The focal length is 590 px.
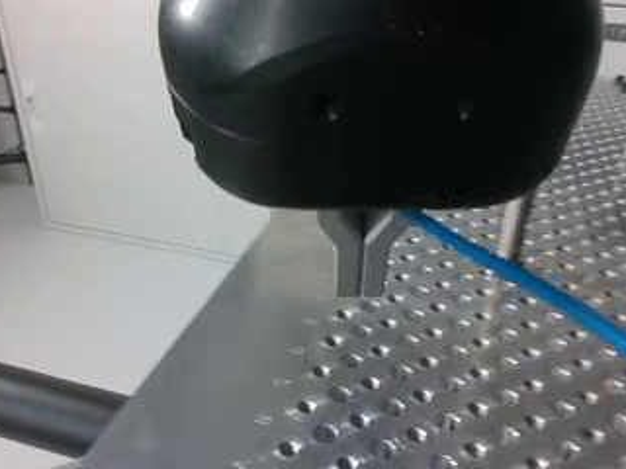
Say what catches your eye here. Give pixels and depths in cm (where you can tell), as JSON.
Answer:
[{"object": "cable", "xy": [578, 313]}, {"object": "thin upright post", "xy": [515, 223], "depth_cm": 29.3}]

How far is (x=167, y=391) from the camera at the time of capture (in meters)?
0.219

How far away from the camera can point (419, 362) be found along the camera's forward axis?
24.0 centimetres

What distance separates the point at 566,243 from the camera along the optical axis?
334 mm

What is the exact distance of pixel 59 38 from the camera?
1393 millimetres

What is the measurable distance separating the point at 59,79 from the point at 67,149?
0.594ft

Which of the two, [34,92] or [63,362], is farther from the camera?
[34,92]

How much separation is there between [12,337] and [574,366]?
1.272 m

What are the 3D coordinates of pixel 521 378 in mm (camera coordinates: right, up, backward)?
(82, -57, -233)

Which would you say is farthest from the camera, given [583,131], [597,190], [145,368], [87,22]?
[87,22]

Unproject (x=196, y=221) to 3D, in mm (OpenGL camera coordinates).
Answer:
(-299, 32, -1531)

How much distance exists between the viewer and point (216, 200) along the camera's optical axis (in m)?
1.481

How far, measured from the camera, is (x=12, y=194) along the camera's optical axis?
183.0 centimetres

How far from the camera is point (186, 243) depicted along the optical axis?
1572 millimetres

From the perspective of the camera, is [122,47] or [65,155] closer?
[122,47]

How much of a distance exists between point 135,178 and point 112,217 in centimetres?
15.4

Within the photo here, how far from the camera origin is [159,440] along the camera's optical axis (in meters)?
0.199

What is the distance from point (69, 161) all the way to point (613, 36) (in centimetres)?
126.8
